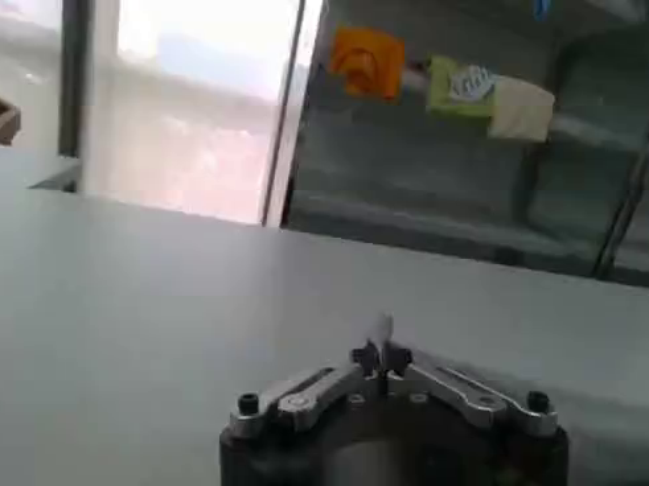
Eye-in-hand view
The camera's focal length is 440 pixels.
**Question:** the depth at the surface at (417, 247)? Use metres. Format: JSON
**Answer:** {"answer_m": 1.626}

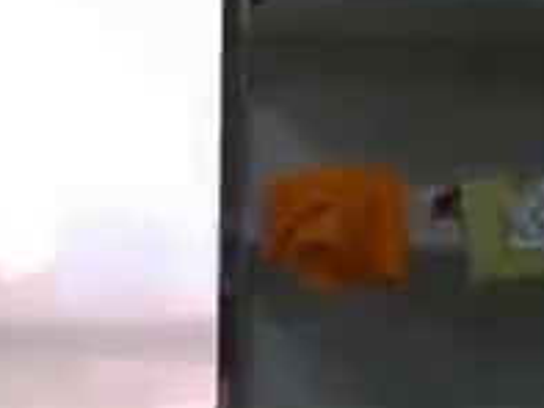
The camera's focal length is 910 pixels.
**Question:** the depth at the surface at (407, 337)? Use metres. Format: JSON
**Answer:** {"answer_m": 1.551}

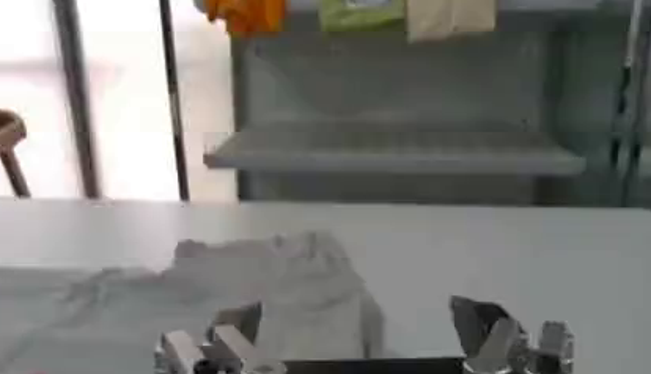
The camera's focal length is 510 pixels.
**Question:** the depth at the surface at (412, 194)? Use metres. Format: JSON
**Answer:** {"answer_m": 1.591}

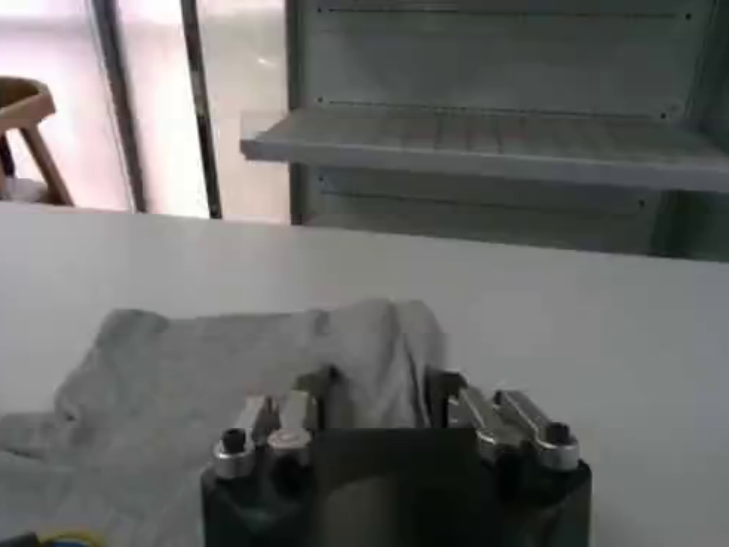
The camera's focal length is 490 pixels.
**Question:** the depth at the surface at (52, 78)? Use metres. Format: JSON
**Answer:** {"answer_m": 1.670}

